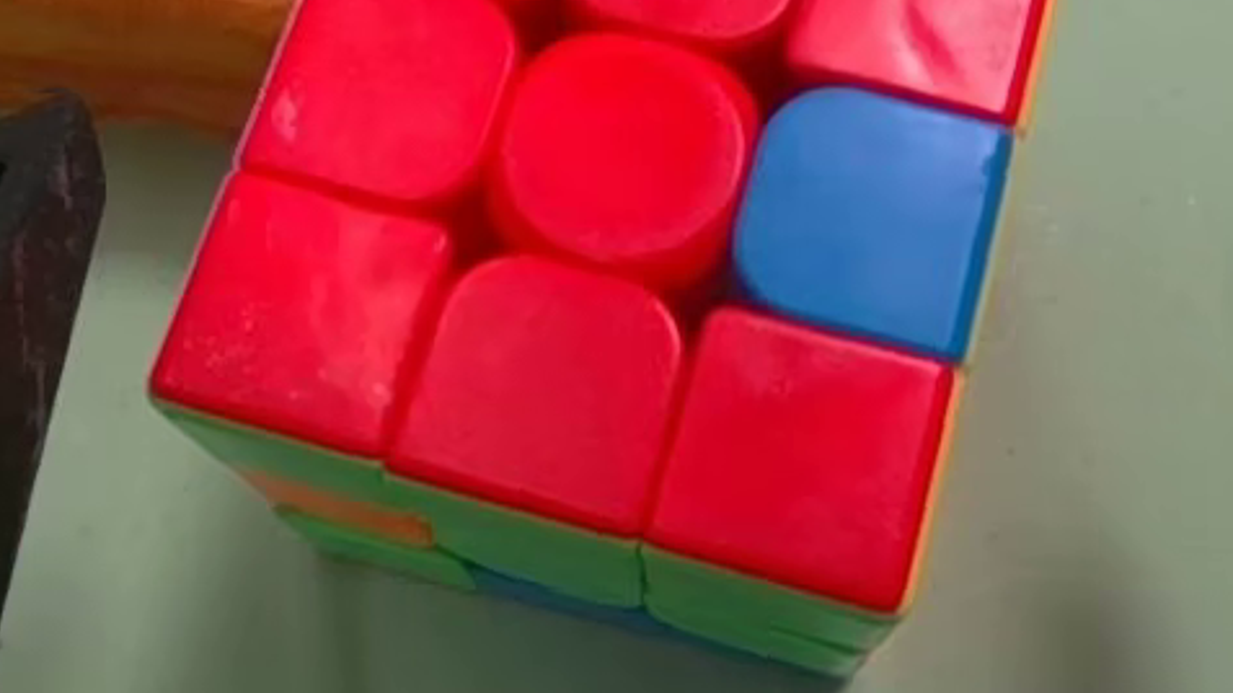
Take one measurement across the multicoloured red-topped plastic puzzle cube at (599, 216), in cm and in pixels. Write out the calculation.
True size ≈ 5.5 cm
Edges: (247, 132), (978, 306)
Size in the image = √((978 - 247)² + (306 - 132)²) = 751 px
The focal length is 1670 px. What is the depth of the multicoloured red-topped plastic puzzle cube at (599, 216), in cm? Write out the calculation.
Distance from the camera = focal length · true size / size in the image = 1670 · 5.5 / 751 = 12.2 cm
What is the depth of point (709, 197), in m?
0.122
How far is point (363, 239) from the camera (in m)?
0.122
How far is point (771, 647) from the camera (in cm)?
14.7
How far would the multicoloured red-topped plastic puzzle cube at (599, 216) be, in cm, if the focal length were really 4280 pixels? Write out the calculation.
Distance from the camera = focal length · true size / size in the image = 4280 · 5.5 / 751 = 31.3 cm
